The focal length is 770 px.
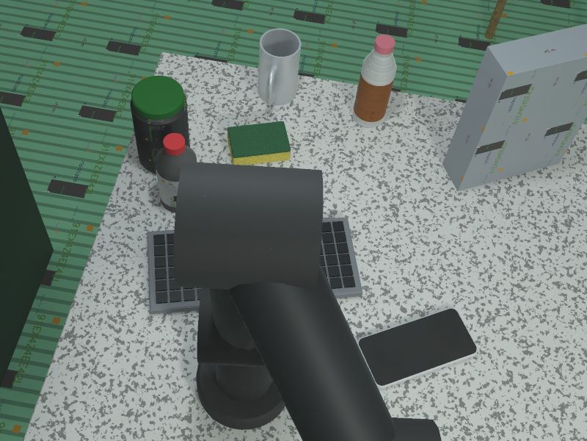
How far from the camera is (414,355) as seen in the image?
1059 millimetres

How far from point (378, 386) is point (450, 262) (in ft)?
0.767

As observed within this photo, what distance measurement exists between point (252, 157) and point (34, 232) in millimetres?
889

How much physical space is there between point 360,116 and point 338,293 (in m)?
0.329

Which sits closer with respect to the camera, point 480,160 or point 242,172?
point 242,172

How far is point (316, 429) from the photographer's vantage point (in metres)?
0.591

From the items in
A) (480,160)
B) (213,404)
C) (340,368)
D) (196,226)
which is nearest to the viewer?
(196,226)

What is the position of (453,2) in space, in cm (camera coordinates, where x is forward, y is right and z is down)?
(269.1, 55.8, -76.0)

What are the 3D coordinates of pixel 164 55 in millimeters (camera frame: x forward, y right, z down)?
(1344, -225, -287)

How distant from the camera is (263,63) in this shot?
123.2 cm

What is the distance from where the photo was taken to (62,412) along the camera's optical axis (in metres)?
0.991

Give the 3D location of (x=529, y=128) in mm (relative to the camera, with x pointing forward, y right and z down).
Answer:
(1143, 350, -135)

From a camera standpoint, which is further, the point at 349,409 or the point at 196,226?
the point at 349,409

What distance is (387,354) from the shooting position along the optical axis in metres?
1.057

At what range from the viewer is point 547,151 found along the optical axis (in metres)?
1.220

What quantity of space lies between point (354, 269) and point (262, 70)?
1.203 ft

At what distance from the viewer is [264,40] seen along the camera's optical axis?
1.240 meters

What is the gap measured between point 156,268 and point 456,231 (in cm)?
45.8

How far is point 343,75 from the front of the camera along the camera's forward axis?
97.09 inches

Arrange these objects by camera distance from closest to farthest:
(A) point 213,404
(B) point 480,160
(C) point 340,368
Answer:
(C) point 340,368 < (A) point 213,404 < (B) point 480,160

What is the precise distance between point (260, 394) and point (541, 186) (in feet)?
1.919

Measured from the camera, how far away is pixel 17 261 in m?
1.810
